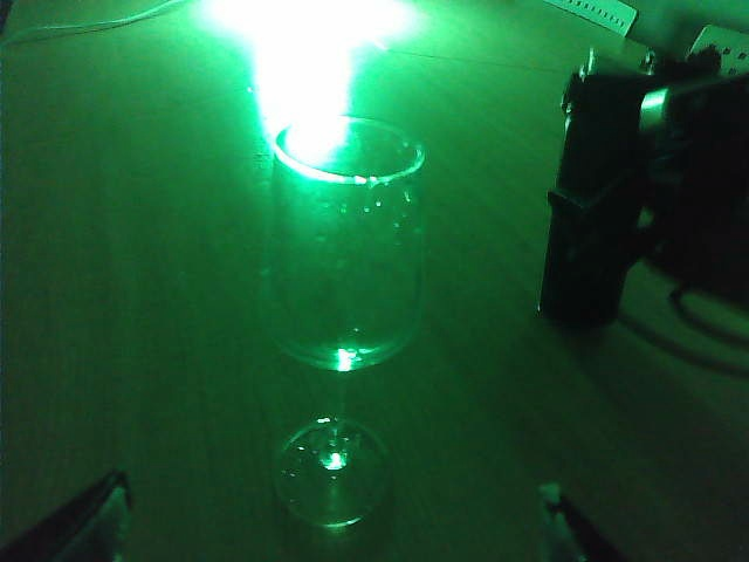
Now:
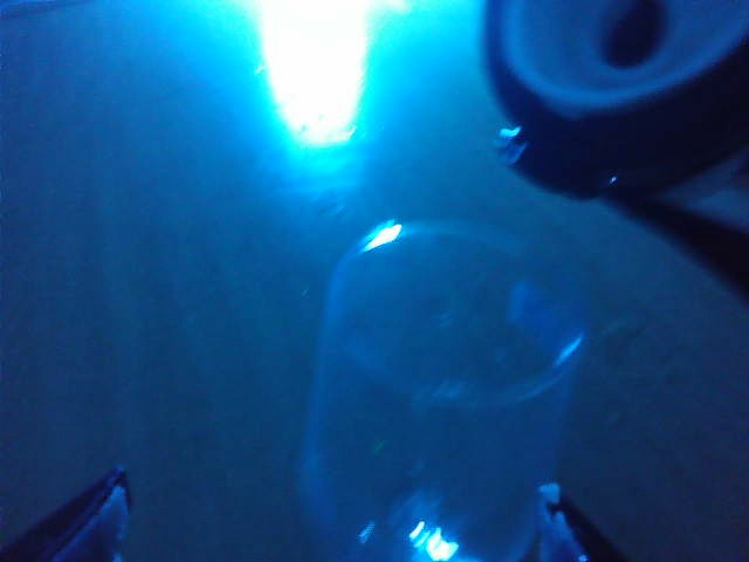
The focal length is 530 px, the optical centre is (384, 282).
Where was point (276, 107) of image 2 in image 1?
[264, 119]
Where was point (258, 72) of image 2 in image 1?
[249, 91]
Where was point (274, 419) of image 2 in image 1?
[245, 343]
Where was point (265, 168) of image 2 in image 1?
[250, 164]
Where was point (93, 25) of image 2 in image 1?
[105, 48]
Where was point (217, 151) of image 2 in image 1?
[210, 150]
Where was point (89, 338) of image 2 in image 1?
[93, 281]
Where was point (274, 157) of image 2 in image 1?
[259, 156]
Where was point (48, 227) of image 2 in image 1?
[61, 199]
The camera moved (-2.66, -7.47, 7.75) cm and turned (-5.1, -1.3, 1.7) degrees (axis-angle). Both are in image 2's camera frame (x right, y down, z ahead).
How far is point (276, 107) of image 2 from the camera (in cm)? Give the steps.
Match in image 1: (264, 119)
Lens distortion: small
With the camera's turn undone = (264, 119) rotated by (5.1, 1.3, -1.7) degrees = (267, 70)
Parallax in y = 70 - 107 = -37 px
Pixels from centre = 70 - 282 = -212 px
Depth = (focal length * move down - pixels from centre * move ahead) / parallax = (530 * (-7.47) - (-212) * 7.75) / (-37) = (-3959.1 - (-1643)) / (-37) = -2316.1 / (-37) = 62.6 cm
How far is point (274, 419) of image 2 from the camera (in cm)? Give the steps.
Match in image 1: (245, 343)
Lens distortion: small
With the camera's turn undone = (245, 343) rotated by (5.1, 1.3, -1.7) degrees = (260, 299)
Parallax in y = 299 - 419 = -120 px
Pixels from centre = 299 - 282 = 17 px
Depth = (focal length * move down - pixels from centre * move ahead) / parallax = (530 * (-7.47) - 17 * 7.75) / (-120) = (-3959.1 - 131.75) / (-120) = -4090.85 / (-120) = 34.1 cm
